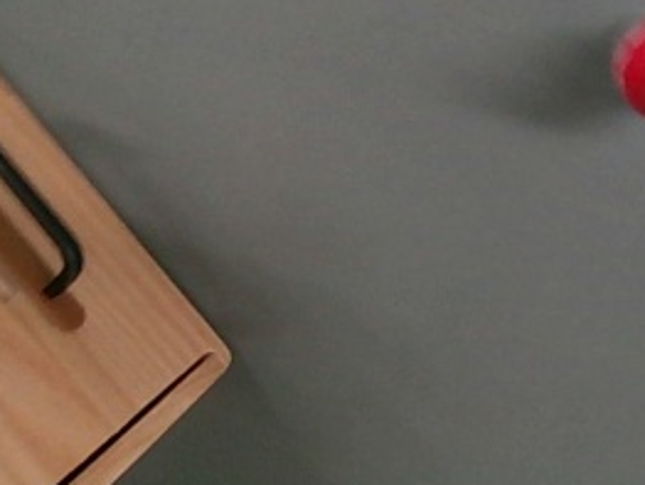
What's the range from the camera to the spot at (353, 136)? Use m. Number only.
0.623
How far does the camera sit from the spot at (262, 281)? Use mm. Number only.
663
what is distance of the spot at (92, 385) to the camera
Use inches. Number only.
20.8
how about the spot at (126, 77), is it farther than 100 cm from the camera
no
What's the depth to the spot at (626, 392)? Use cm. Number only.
62.1
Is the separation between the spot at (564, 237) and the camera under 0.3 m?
no
